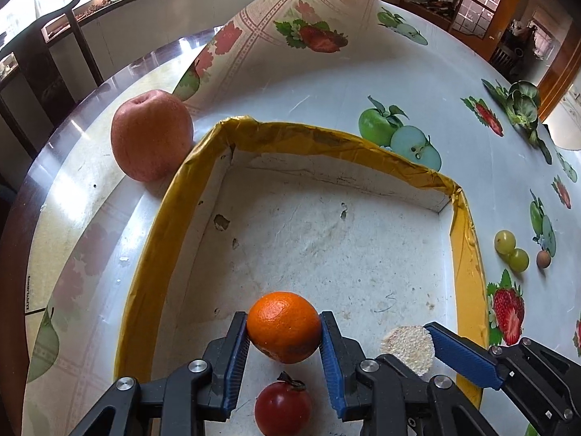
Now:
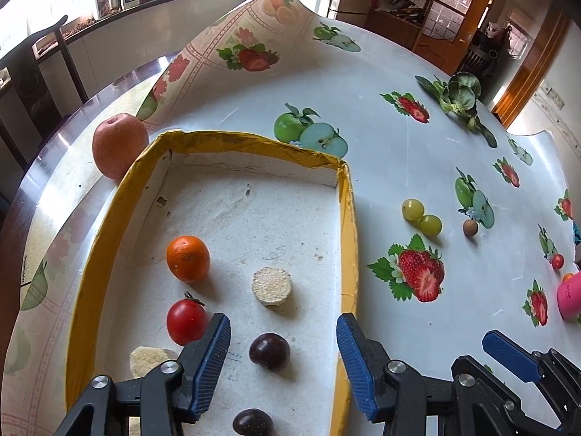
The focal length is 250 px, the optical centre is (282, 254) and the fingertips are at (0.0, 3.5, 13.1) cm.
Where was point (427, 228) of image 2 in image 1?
[516, 263]
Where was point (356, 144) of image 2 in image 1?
[448, 158]
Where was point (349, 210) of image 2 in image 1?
[472, 253]
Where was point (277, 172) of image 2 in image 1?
[376, 189]
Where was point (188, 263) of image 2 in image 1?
[291, 337]
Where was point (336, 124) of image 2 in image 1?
[425, 130]
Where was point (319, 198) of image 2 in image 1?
[424, 227]
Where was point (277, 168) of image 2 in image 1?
[378, 184]
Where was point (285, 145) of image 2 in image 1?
[395, 157]
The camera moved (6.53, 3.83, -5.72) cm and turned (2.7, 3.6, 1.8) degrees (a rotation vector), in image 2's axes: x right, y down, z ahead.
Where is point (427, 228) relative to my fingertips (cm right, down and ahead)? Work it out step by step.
Match in image 1: (516, 263)
Lens distortion: too large to triangulate
Depth ≈ 23.5 cm
Right of the camera ≈ 15.5 cm
Down from the camera ≈ -2.9 cm
From the fingertips = (right, down, depth) - fingertips = (15.5, -2.9, 23.5) - (0.0, 3.5, 13.1) = (15.5, -6.4, 10.4) cm
Is that point where the fingertips would close? no
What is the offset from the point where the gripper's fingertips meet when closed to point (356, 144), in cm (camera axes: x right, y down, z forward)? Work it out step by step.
Match in image 1: (448, 158)
Lens distortion: too large to triangulate
Depth ≈ 27.3 cm
Right of the camera ≈ 8.9 cm
Down from the camera ≈ -13.3 cm
From the fingertips = (right, down, depth) - fingertips = (8.9, -13.3, 27.3) - (0.0, 3.5, 13.1) = (8.9, -16.8, 14.2) cm
Is that point where the fingertips would close? no
